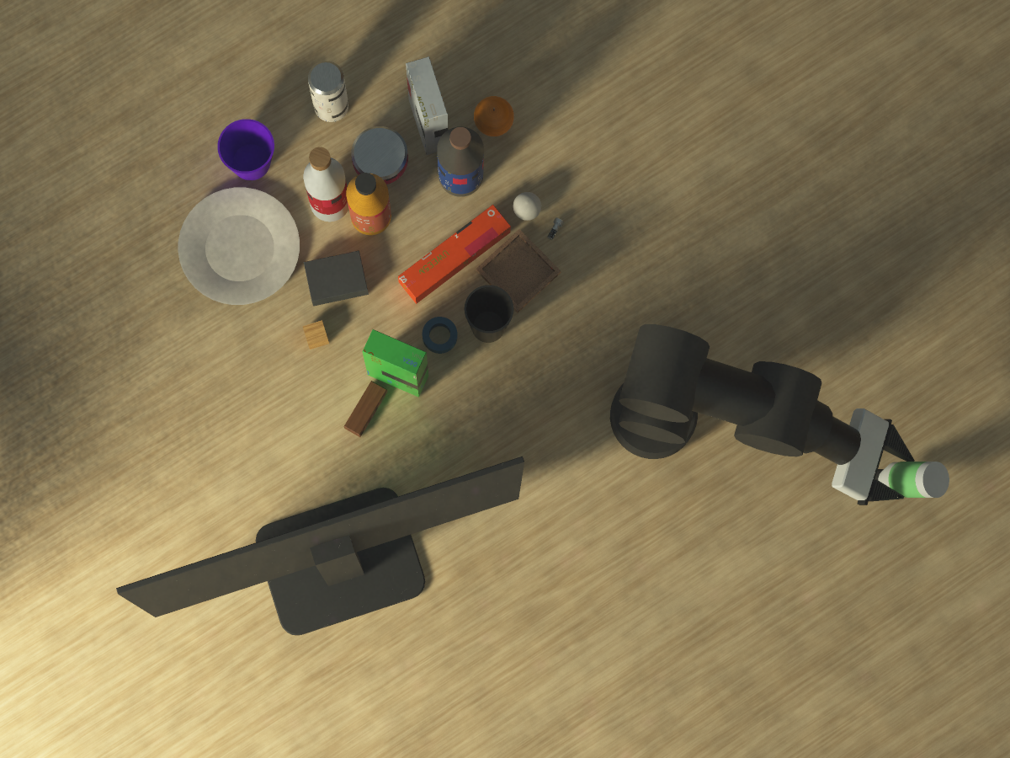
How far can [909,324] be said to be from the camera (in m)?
3.236

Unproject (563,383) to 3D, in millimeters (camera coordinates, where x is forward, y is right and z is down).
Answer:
(3210, 87, 7)

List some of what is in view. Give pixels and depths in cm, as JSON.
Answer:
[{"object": "plate", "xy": [238, 246], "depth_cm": 323.9}, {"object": "monitor", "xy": [333, 553], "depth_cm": 287.3}]

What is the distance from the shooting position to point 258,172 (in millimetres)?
3204

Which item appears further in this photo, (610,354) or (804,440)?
(610,354)

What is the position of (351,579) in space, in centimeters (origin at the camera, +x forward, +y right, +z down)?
(313.7, -22.4, 29.3)

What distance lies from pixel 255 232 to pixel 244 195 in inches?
2.25

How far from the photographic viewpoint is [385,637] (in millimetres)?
3131

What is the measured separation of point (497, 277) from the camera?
323.7 cm

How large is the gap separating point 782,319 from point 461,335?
0.483 metres

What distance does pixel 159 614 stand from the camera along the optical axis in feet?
9.964

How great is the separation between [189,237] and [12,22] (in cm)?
44.6

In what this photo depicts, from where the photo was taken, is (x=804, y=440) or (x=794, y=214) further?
(x=794, y=214)

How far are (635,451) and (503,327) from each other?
271mm

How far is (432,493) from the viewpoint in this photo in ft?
9.085

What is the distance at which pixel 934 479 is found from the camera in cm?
305.7

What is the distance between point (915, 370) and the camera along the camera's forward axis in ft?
10.572

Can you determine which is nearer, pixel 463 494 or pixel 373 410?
pixel 463 494
